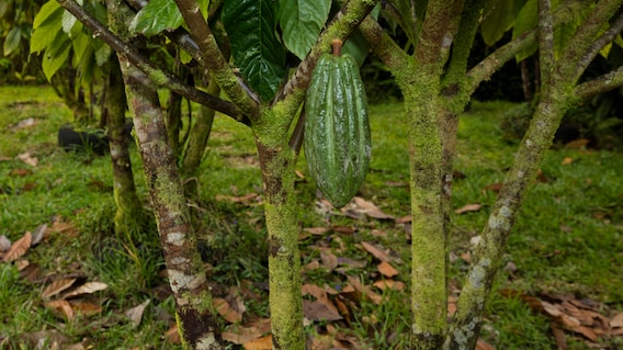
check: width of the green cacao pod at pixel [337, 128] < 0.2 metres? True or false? true
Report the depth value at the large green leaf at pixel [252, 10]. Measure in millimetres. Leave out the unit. 1029
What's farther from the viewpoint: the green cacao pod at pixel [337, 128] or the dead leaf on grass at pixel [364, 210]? dead leaf on grass
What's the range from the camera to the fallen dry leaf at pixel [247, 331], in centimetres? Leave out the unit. 160.7
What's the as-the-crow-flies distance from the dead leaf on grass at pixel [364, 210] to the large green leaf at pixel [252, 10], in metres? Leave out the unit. 1.421
